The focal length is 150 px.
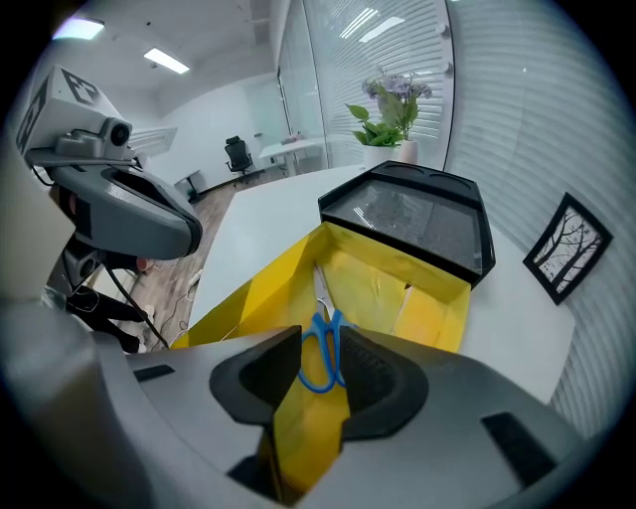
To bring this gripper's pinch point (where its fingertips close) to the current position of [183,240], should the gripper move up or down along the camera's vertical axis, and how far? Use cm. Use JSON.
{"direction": "up", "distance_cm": 6.0}

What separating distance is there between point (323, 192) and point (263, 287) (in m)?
0.319

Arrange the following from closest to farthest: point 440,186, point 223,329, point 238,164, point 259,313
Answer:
point 223,329 < point 259,313 < point 440,186 < point 238,164

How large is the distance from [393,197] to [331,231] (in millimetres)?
108

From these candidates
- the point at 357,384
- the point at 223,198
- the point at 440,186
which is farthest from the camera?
the point at 223,198

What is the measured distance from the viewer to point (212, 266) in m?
0.243

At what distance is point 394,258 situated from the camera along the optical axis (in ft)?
0.540

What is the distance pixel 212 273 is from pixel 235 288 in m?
0.070

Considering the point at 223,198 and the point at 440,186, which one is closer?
the point at 440,186

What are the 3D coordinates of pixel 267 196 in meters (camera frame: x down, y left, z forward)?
(-0.176, 0.159, 0.433)

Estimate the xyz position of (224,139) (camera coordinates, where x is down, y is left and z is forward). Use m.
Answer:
(-2.916, 2.448, 2.915)

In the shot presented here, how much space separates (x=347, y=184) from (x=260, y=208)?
255 mm

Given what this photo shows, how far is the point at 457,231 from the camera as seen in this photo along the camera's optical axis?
14.3cm

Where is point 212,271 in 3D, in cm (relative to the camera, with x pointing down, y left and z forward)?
(3.3, 19.1, 23.3)

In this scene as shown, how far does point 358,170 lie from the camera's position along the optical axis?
0.512 m

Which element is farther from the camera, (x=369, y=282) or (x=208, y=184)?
(x=208, y=184)

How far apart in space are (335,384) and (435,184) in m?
0.307

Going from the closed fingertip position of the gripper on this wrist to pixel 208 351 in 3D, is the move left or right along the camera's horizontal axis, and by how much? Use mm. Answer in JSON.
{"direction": "left", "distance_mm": 46}

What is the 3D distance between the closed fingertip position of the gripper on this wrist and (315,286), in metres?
0.079

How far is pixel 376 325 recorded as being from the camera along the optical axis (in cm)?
14.5

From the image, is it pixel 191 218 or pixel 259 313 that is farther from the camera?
pixel 259 313

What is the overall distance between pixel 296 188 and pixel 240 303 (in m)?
0.393

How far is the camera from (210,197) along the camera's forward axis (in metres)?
3.282

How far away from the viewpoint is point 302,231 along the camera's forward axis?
0.282m

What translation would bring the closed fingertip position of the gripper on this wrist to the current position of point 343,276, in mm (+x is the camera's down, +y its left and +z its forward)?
(-22, -38, 88)

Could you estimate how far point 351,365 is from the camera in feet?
0.266

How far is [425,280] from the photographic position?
14.8 cm
